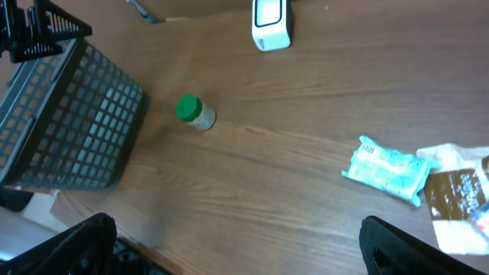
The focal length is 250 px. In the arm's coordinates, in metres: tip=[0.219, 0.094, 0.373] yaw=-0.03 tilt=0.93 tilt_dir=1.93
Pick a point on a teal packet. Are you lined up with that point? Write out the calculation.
Teal packet: pixel (391, 170)
Spot straight below the gripper: (347, 240)
Error right in the picture ≈ 0.084 m
Error up in the picture ≈ 0.103 m
Picture right, in the arm's axes = (cos(yaw), sin(yaw)) = (cos(-0.03), sin(-0.03)) = (1.000, -0.030)
Picture up, in the arm's axes = (-sin(yaw), cos(yaw)) = (0.030, 1.000)
Move = error right * picture right + error up * picture up = 0.084 * (1.000, -0.030) + 0.103 * (0.030, 1.000) = (0.087, 0.100) m
Goal = tip + move = (0.219, 0.094) + (0.087, 0.100) = (0.306, 0.194) m
Length of the move = sqrt(0.087^2 + 0.100^2) = 0.133 m
Lined up (within 0.02 m)? 0.133 >= 0.02, so no
